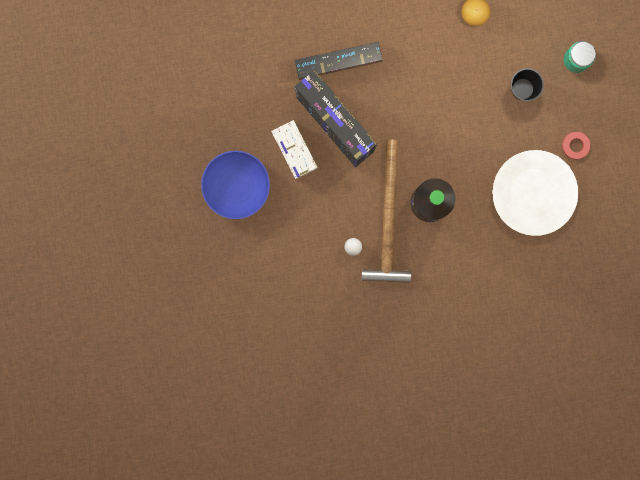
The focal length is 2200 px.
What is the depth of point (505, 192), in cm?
494.0
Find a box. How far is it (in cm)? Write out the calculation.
Position in the image: (335, 118)
Opposite edges: (302, 80), (367, 157)
Size in the image = sqrt((367 - 302)^2 + (157 - 80)^2) = 101 px
Real size ≈ 21.5 cm
Distance = focal length * real size / size in the image = 2200 * 21.5 / 101 = 468.3 cm
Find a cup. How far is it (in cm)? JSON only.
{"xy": [527, 84], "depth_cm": 495.0}
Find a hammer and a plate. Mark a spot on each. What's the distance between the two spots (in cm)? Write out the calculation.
Hammer: pixel (388, 225), depth ≈ 492.2 cm
Plate: pixel (535, 192), depth ≈ 494.5 cm
Difference across the image ≈ 34.0 cm
Depth difference = 494.5 - 492.2 = 2.3 cm
Distance = sqrt(difference across the image^2 + depth difference^2) = sqrt(34.0^2 + 2.3^2) = 34.1 cm
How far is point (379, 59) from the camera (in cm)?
491.6
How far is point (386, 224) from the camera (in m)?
4.923
